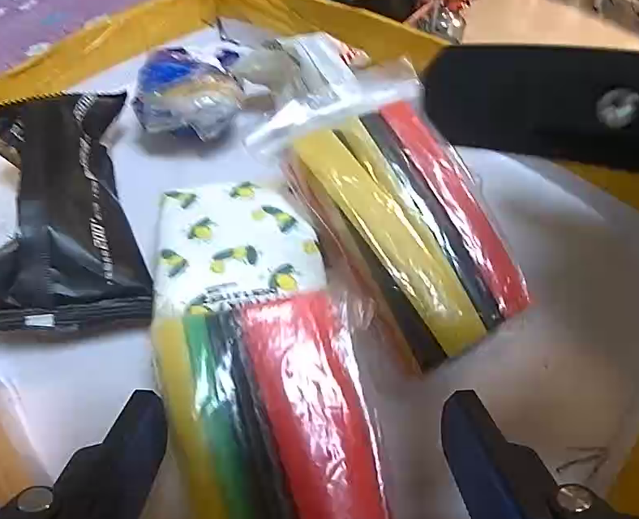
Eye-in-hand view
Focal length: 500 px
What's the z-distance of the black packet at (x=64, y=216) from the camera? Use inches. 6.0
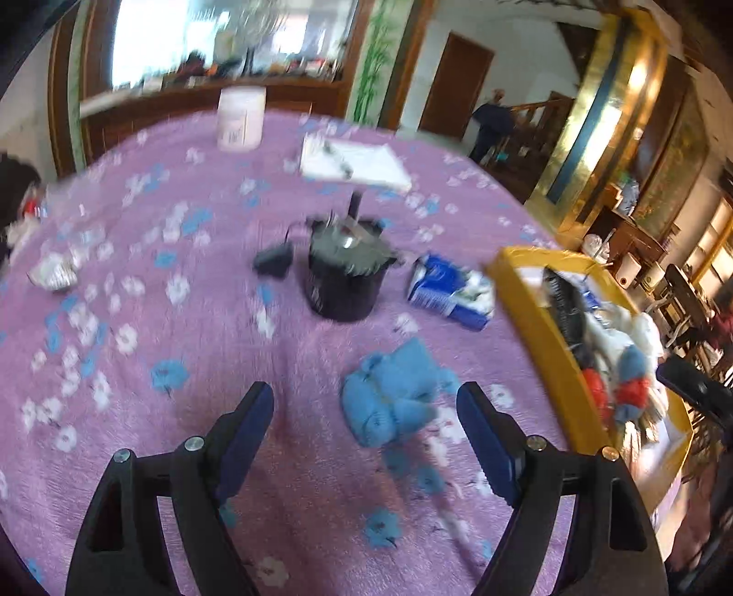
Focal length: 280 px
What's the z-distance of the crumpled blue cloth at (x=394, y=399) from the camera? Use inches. 6.2
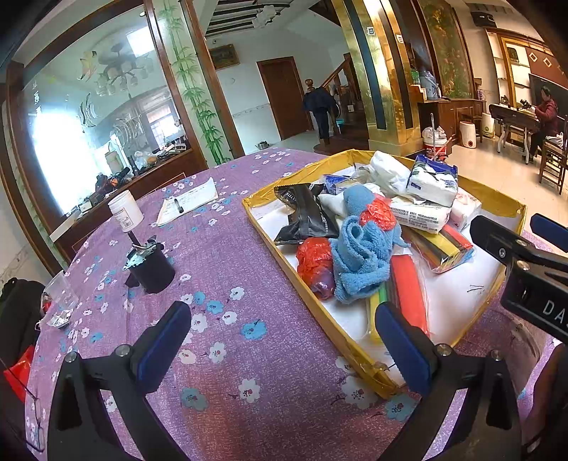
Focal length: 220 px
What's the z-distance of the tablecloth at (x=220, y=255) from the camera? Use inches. 11.8
